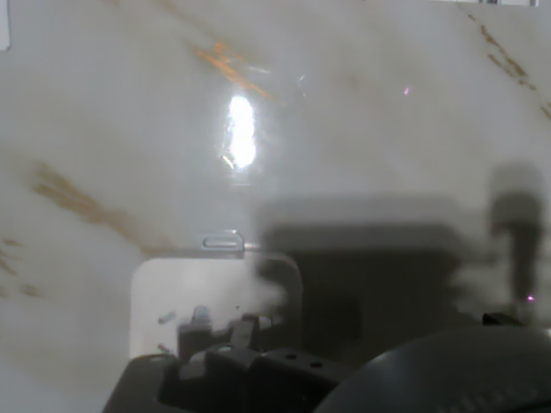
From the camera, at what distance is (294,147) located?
0.827ft

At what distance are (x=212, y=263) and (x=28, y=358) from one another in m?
0.106

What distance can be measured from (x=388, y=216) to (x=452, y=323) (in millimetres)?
62

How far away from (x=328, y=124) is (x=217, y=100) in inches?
2.14

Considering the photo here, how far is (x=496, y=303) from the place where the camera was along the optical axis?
0.259 m

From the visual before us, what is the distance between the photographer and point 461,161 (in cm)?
25.6

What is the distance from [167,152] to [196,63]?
0.044 m

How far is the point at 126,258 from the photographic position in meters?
0.250

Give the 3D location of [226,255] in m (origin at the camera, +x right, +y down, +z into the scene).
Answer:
(-0.023, 0.022, 0.241)

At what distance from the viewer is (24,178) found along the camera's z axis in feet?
0.809

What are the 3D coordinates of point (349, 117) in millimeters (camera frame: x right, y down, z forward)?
(36, -43, 253)

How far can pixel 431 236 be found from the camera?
0.256 meters

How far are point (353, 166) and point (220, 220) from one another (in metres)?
0.070

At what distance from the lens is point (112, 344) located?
0.251 metres

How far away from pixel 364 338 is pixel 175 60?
6.36 inches

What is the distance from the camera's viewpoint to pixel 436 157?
255mm

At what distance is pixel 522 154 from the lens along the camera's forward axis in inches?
10.12

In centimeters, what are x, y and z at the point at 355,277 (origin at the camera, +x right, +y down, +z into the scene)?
(3.9, 3.5, 25.6)
